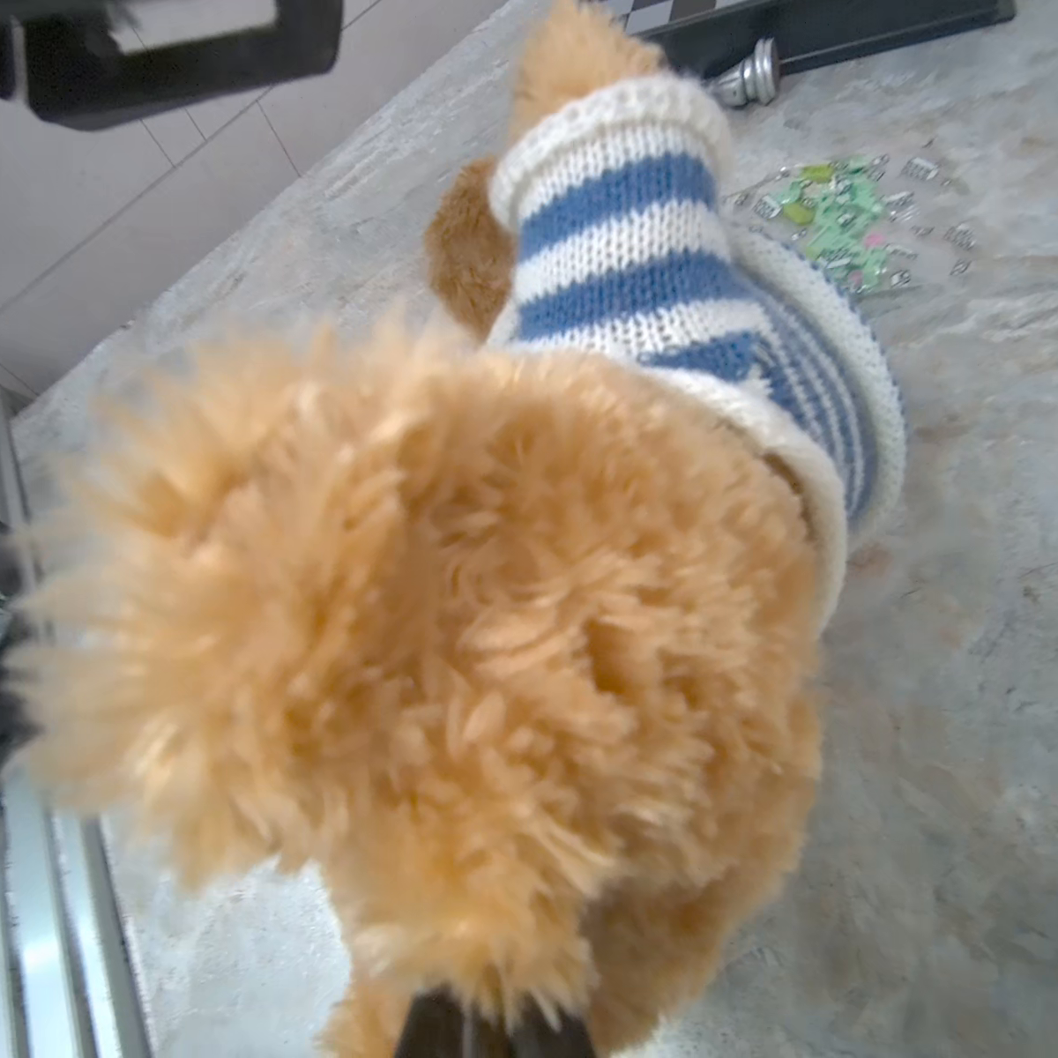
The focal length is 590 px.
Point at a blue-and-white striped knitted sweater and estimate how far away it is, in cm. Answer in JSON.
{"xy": [633, 257], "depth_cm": 11.7}
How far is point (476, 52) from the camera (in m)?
0.54
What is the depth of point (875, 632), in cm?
20.8
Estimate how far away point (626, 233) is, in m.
0.12
